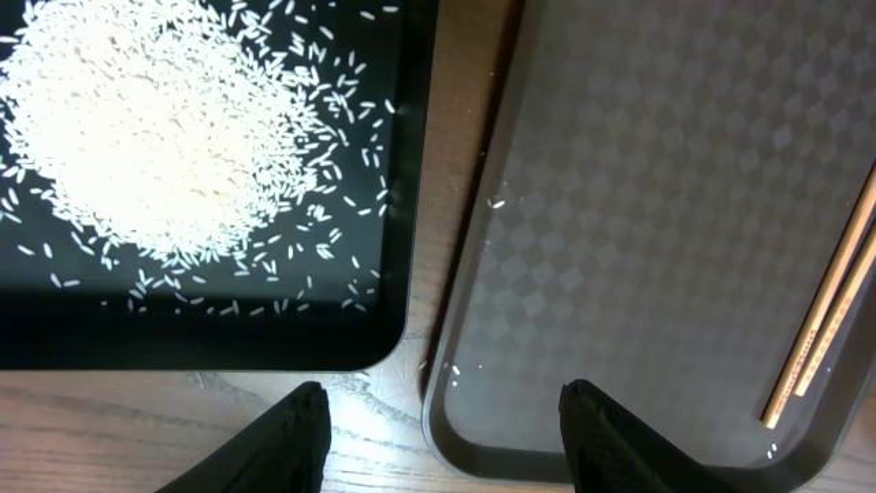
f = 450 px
left or right for the black tray seen at (x=69, y=333) -> left
How far do I need to slide sideways to line up with the brown tray seen at (x=682, y=148), in inches? -> right 5.3
Does the TCP fall short of the black tray seen at (x=69, y=333) after 8 inches along its heading? Reply YES or NO. -> NO.
Up or down in the image to point at the brown tray seen at (x=682, y=148)? -> up
